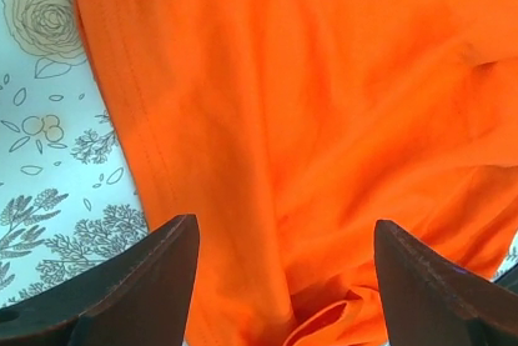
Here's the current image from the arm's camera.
**The gripper tips — how far from the t-shirt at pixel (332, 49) in cm? Roughly is fine. Answer in JSON.**
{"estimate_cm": 14}

